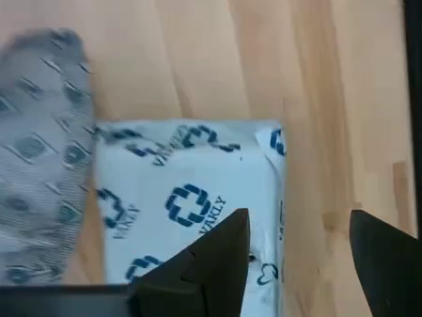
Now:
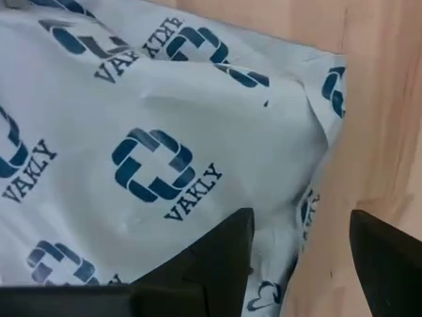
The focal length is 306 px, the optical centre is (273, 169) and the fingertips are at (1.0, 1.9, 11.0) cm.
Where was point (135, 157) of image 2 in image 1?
[177, 204]
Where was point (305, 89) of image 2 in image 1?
[260, 146]
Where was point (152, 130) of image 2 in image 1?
[185, 185]
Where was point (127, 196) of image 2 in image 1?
[177, 225]
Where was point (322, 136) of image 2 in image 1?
[274, 169]
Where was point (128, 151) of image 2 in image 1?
[173, 201]
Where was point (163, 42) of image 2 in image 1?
[179, 139]
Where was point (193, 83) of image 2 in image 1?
[200, 156]
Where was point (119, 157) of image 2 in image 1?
[169, 205]
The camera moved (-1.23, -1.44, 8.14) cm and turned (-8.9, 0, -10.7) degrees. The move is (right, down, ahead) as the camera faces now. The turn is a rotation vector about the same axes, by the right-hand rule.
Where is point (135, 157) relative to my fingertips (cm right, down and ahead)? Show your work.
Same point in image 1: (177, 204)
Lens distortion: small
Corrected for the turn = (177, 204) rotated by (8.9, 0, 10.7) degrees = (177, 138)
Disparity in x = 177 - 135 = 42 px
Pixels from centre = 177 - 273 = -96 px
Depth = (focal length × move right - pixels from centre × move ahead) / disparity = (306 × (-1.23) - (-96) × 8.14) / 42 = (-376.38 - (-781.44)) / 42 = 405.06 / 42 = 9.6 cm
Right of the camera = (x - centre x) × depth / focal length = (135 - 273) × 9.6 / 306 = -4.3 cm
Down from the camera = (y - centre y) × depth / focal length = (157 - 169) × 9.6 / 306 = -0.4 cm
Offset = (right, down, depth) - fingertips = (-4.3, -0.4, 9.6) - (1.0, 1.9, 11.0) = (-5.3, -2.3, -1.4) cm
Between the fingers? no
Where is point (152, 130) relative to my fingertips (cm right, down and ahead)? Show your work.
Same point in image 1: (185, 185)
Lens distortion: small
Corrected for the turn = (185, 185) rotated by (8.9, 0, 10.7) degrees = (187, 121)
Disparity in x = 187 - 152 = 35 px
Pixels from centre = 187 - 273 = -86 px
Depth = (focal length × move right - pixels from centre × move ahead) / disparity = (306 × (-1.23) - (-86) × 8.14) / 35 = (-376.38 - (-700.04)) / 35 = 323.66 / 35 = 9.2 cm
Right of the camera = (x - centre x) × depth / focal length = (152 - 273) × 9.2 / 306 = -3.6 cm
Down from the camera = (y - centre y) × depth / focal length = (130 - 169) × 9.2 / 306 = -1.2 cm
Offset = (right, down, depth) - fingertips = (-3.6, -1.2, 9.2) - (1.0, 1.9, 11.0) = (-4.6, -3.1, -1.8) cm
Between the fingers? no
